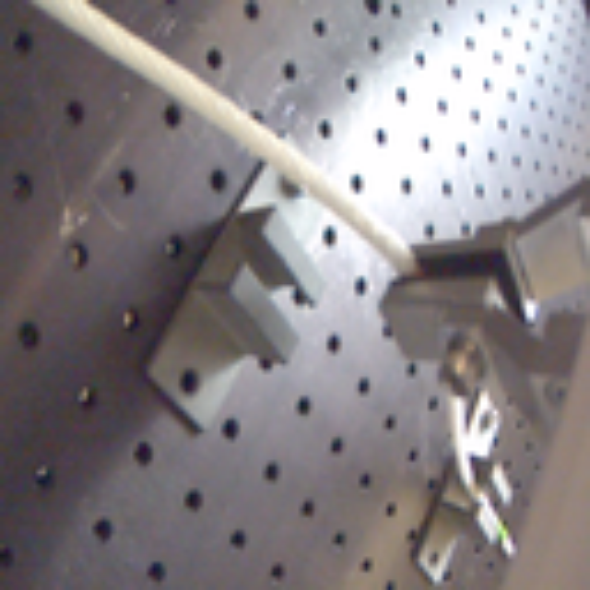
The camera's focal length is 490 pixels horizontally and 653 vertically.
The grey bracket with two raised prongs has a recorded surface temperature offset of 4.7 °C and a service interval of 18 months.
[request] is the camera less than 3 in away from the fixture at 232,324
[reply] No
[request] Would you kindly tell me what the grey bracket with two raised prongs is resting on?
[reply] The metal surface with holes
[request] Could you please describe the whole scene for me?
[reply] A metal surface with a regular grid of dark holes fills the view, with a bright patch of light toward the upper right. A grey bracket with two raised prongs sits on it, and a pale cable runs from the upper left to a dark grey device on the right. Below that device are a thin white wire and some small shiny metal parts.
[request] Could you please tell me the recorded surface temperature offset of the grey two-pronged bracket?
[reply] 4.7 °C
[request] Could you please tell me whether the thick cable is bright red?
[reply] No, it is pale cream.
